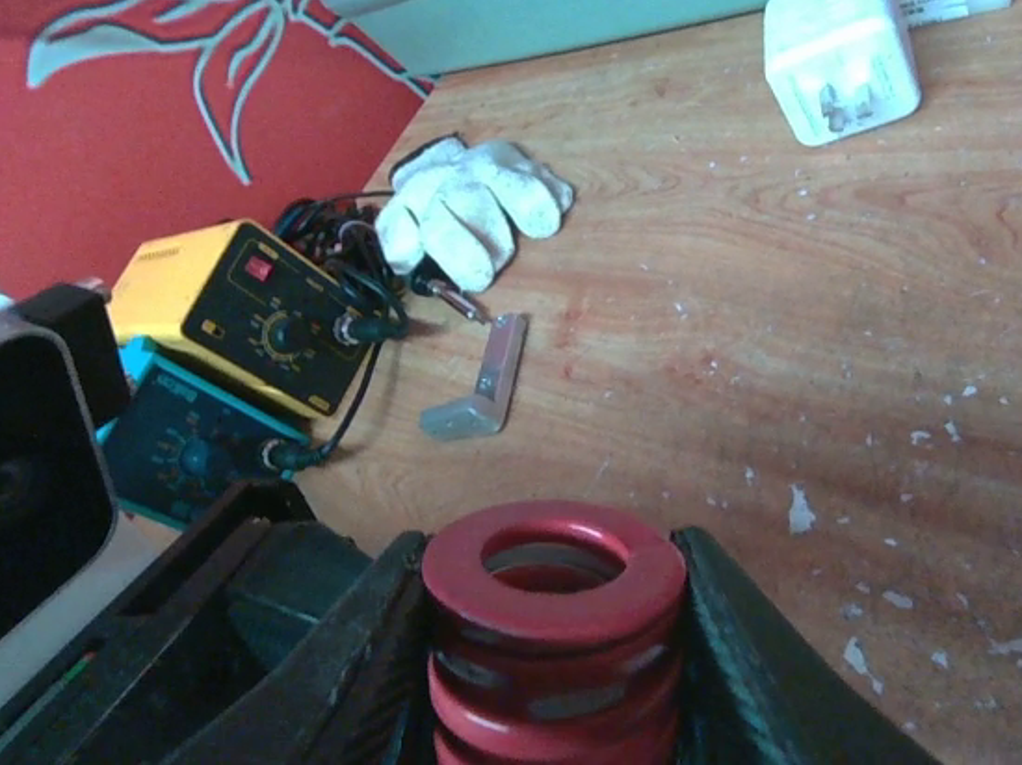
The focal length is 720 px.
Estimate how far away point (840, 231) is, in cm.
32.2
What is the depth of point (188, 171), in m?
0.599
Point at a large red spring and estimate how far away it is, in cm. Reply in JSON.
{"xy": [558, 613], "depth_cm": 7.4}
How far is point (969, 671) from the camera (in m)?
0.207
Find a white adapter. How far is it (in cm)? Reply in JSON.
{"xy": [837, 51], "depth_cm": 31.2}
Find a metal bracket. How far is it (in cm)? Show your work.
Position in the image: (484, 385)
Opposite edges: (446, 441), (527, 335)
Apparent size = √((527 − 446)² + (441 − 335)²) = 133 px
True size ≈ 7.3 cm
Depth = focal length × true size ÷ apparent size = 720 × 7.3 ÷ 133 = 39.5 cm
